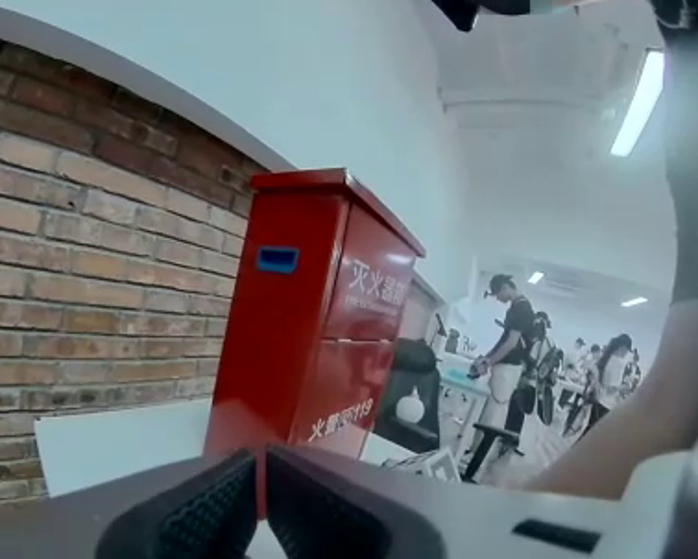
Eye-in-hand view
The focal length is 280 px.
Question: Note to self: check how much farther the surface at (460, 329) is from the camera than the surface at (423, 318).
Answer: 136.0 centimetres

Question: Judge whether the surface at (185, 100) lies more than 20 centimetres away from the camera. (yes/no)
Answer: Yes

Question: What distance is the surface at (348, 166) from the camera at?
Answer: 95.4 centimetres

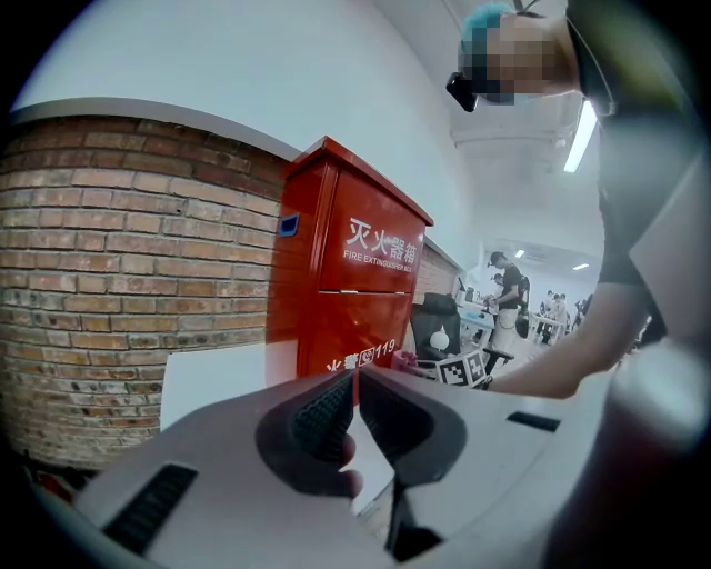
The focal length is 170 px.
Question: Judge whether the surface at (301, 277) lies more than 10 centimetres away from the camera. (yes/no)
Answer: Yes

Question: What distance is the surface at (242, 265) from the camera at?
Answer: 50.7 centimetres

